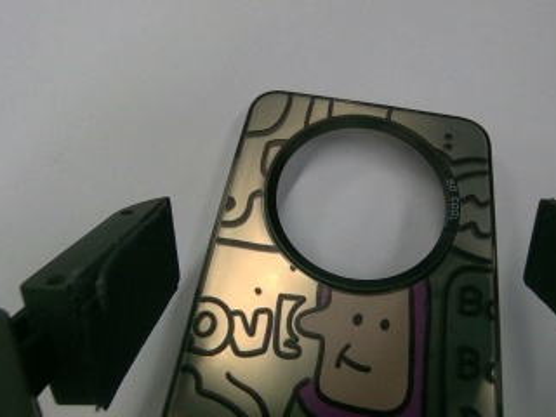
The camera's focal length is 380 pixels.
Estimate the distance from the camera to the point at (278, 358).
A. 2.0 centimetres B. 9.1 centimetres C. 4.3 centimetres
B. 9.1 centimetres
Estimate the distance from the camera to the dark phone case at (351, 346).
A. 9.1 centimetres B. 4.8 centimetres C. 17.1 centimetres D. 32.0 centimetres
A. 9.1 centimetres
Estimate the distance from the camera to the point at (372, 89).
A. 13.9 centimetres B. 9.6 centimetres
A. 13.9 centimetres
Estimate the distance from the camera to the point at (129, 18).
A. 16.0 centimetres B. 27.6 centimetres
A. 16.0 centimetres
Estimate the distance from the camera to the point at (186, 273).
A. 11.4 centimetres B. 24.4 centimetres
A. 11.4 centimetres
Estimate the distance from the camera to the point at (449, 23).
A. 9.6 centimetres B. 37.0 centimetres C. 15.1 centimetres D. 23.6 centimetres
C. 15.1 centimetres
